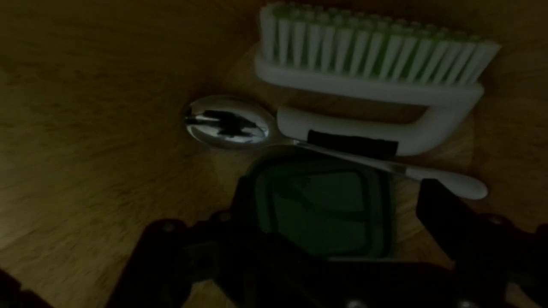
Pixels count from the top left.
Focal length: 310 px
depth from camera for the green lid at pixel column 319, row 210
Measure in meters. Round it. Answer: 0.20 meters.
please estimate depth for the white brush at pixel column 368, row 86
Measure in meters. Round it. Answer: About 0.14 meters from the camera.
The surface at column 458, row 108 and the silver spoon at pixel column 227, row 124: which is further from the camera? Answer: It would be the silver spoon at pixel column 227, row 124.
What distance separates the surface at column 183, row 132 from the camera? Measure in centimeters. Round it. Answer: I'd say 19 centimeters.
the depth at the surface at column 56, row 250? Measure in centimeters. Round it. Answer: The camera is 14 centimeters from the surface at column 56, row 250.
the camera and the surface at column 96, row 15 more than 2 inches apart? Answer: yes
